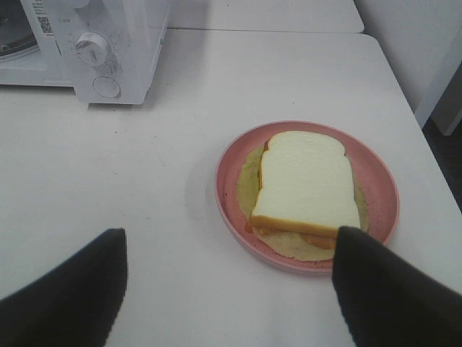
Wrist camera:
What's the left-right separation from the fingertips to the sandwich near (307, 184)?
8.5 cm right, approximately.
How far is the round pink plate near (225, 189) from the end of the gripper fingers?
Something like 29.6 cm.
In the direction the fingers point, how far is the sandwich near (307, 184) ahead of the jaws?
24.1 cm along the approach axis.
